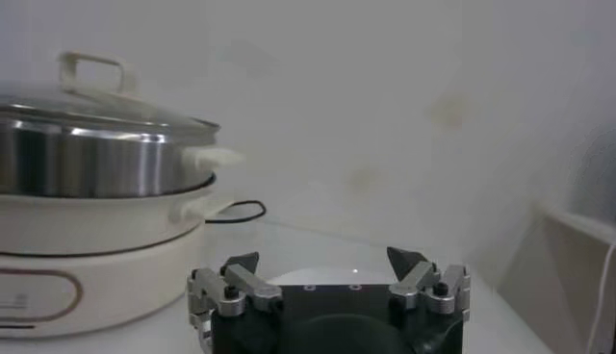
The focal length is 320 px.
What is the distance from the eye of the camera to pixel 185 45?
703 mm

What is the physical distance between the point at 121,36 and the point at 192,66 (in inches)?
6.96

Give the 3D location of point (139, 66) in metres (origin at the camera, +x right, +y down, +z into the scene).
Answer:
(-0.388, -0.256, 0.713)

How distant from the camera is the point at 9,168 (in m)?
0.255

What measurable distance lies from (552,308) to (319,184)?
1.796 ft

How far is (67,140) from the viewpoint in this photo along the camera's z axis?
10.41 inches

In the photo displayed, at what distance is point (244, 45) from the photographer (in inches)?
27.44

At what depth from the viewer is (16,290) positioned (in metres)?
0.289

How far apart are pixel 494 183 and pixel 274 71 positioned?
549 mm

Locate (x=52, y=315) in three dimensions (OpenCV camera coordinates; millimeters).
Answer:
(-247, 128, 302)

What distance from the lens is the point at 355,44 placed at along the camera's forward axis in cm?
68.5

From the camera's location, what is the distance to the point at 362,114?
2.324 ft

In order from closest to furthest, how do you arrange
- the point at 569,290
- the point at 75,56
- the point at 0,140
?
1. the point at 0,140
2. the point at 75,56
3. the point at 569,290

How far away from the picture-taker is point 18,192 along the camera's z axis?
262 mm

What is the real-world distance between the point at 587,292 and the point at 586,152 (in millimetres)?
296

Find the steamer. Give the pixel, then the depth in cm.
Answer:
(88, 159), 27.5 cm

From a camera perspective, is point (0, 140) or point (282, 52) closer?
point (0, 140)

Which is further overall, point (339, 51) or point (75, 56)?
point (339, 51)
